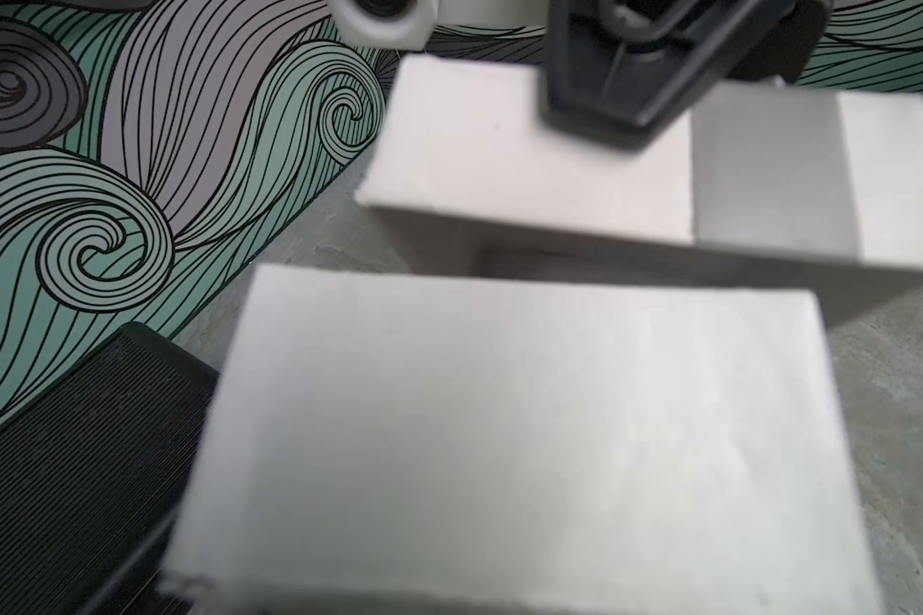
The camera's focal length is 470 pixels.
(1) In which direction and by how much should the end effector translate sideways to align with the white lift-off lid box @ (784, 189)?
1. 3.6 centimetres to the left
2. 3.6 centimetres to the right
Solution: 2
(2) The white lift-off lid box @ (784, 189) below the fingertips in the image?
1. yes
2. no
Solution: 2
